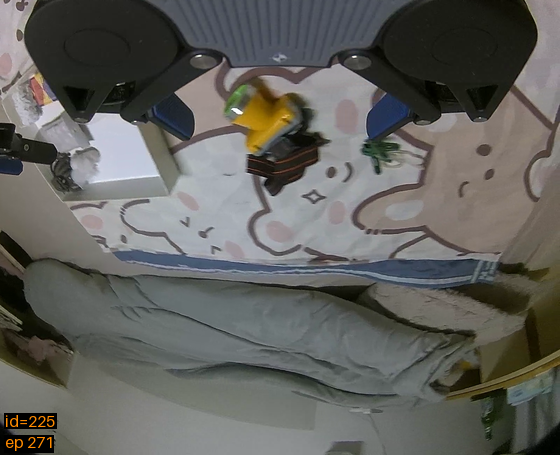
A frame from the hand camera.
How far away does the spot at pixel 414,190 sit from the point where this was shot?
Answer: approximately 14.5 in
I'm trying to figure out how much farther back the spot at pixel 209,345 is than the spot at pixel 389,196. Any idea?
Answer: approximately 11.8 in
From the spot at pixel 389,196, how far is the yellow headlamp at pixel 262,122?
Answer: approximately 9.1 in
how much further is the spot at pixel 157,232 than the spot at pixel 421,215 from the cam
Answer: approximately 4.6 in
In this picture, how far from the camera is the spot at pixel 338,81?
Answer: approximately 10.7 in
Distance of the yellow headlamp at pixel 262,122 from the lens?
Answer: approximately 11.3 in
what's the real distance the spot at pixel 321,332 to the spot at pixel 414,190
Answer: approximately 16.4 in
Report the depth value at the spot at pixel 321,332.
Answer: approximately 22.9 in
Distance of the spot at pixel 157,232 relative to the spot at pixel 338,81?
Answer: approximately 18.1 in
